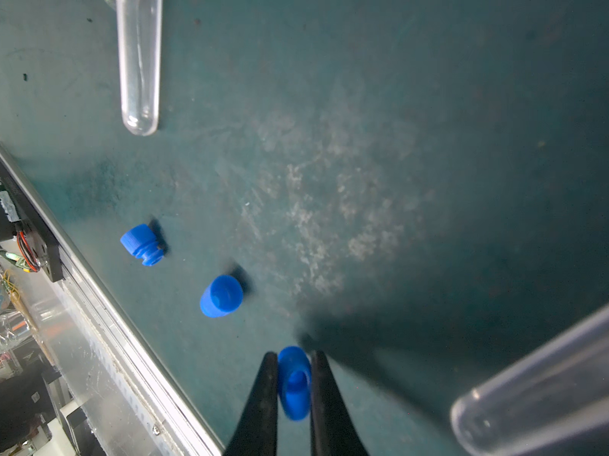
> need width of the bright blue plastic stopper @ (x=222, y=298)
1.9 cm
